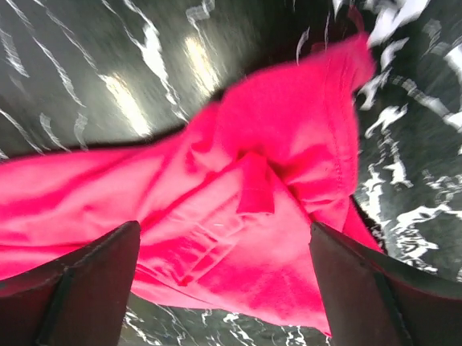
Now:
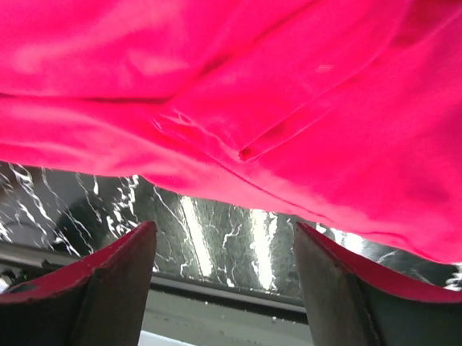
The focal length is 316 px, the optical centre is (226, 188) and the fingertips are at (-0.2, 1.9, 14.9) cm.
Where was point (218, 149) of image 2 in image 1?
[165, 280]
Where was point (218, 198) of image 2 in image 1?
[180, 305]
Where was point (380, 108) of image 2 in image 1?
[265, 243]
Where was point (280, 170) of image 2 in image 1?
[213, 289]
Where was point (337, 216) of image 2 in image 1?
[261, 317]
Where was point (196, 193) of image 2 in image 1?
[164, 303]
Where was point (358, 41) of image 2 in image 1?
[233, 210]
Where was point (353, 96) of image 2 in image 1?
[245, 237]
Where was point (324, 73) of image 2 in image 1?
[219, 228]
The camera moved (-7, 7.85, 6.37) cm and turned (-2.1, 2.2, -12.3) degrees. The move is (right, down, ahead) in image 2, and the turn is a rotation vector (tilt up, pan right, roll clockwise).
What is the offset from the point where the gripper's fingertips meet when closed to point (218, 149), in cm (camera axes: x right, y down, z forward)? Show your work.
Same point in image 1: (165, 280)
Lens distortion: small
Corrected for the turn = (165, 280) rotated by (2.1, -2.2, 12.3) degrees = (136, 252)
Disparity in y = 252 − 149 = 103 px
Pixels from centre = 252 − 188 = 64 px
Depth = (focal length × move down − pixels from centre × move ahead) / disparity = (316 × 7.85 − 64 × 6.37) / 103 = (2480.6 − 407.68) / 103 = 2072.92 / 103 = 20.1 cm
Right of the camera = (x − centre x) × depth / focal length = (218 − 226) × 20.1 / 316 = -0.5 cm
Down from the camera = (y − centre y) × depth / focal length = (149 − 188) × 20.1 / 316 = -2.5 cm
From the fingertips = (right, down, depth) − fingertips = (-0.5, -2.5, 20.1) − (-0.2, 1.9, 14.9) = (-0.3, -4.4, 5.2) cm
Is that point where the fingertips would close? no
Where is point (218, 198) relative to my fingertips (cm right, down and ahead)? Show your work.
Same point in image 1: (180, 305)
Lens distortion: small
Corrected for the turn = (180, 305) rotated by (2.1, -2.2, 12.3) degrees = (146, 279)
Disparity in y = 279 − 198 = 81 px
Pixels from centre = 279 − 188 = 91 px
Depth = (focal length × move down − pixels from centre × move ahead) / disparity = (316 × 7.85 − 91 × 6.37) / 81 = (2480.6 − 579.67) / 81 = 1900.93 / 81 = 23.5 cm
Right of the camera = (x − centre x) × depth / focal length = (218 − 226) × 23.5 / 316 = -0.6 cm
Down from the camera = (y − centre y) × depth / focal length = (198 − 188) × 23.5 / 316 = 0.7 cm
From the fingertips = (right, down, depth) − fingertips = (-0.6, 0.7, 23.5) − (-0.2, 1.9, 14.9) = (-0.4, -1.2, 8.6) cm
Is that point where the fingertips would close? no
